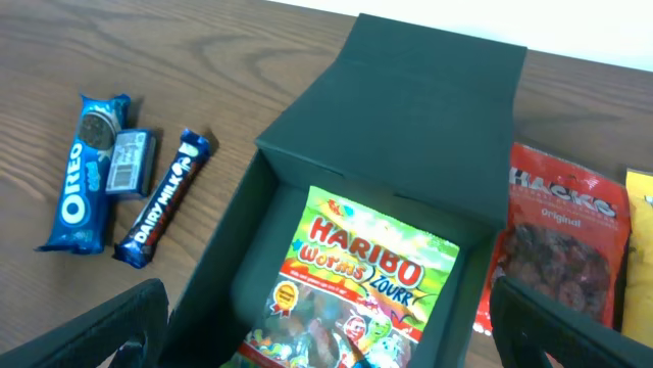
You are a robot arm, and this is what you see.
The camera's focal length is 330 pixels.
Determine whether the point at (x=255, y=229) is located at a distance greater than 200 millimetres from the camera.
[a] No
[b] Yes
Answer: [b] Yes
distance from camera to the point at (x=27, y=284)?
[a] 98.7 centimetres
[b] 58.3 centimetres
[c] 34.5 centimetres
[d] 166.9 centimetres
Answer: [c] 34.5 centimetres
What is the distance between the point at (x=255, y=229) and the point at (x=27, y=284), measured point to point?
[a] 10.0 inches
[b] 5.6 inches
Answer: [a] 10.0 inches
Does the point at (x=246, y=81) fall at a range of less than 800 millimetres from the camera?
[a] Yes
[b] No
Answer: [a] Yes
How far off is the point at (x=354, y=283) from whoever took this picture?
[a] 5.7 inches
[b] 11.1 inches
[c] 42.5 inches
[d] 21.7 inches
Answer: [b] 11.1 inches
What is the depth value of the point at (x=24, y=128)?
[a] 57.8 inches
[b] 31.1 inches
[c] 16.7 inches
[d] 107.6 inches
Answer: [c] 16.7 inches
